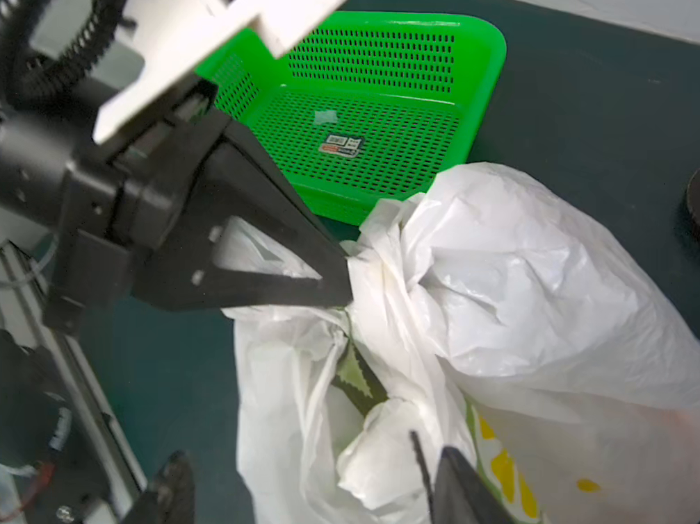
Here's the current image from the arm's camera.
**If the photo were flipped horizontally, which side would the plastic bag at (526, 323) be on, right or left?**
left

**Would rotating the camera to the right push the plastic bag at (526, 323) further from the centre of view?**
no

